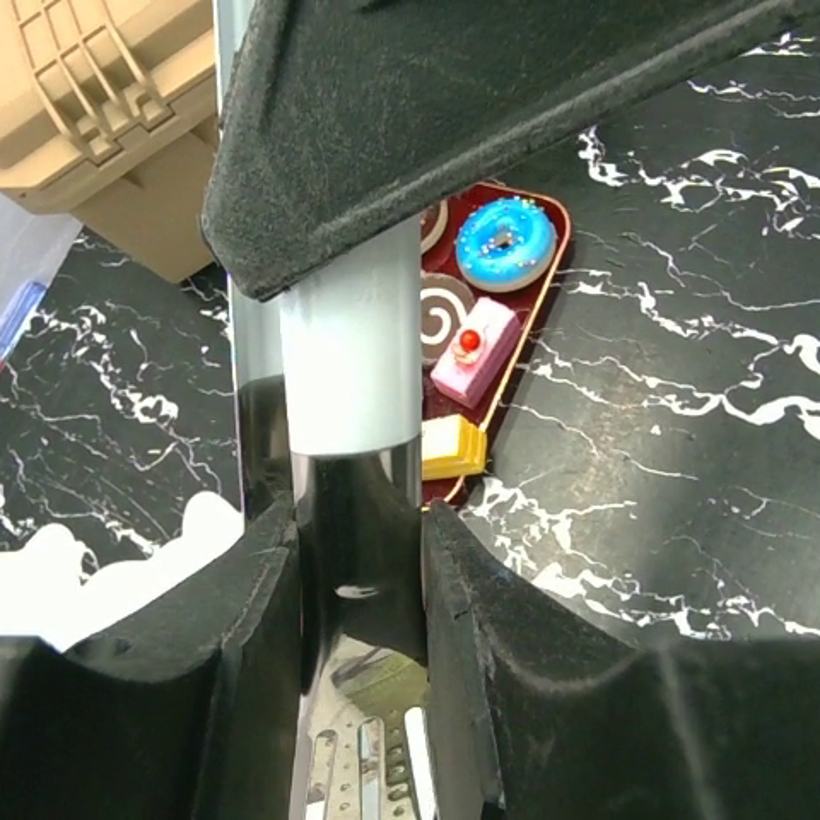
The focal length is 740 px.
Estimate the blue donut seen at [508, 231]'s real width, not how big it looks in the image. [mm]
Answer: Roughly 68 millimetres
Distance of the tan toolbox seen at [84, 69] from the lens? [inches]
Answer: Roughly 16.7 inches
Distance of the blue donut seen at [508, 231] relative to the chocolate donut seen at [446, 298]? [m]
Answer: Roughly 0.065 metres
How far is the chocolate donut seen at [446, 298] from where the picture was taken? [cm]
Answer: Roughly 49.5 centimetres
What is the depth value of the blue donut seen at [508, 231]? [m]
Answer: Roughly 0.506 metres
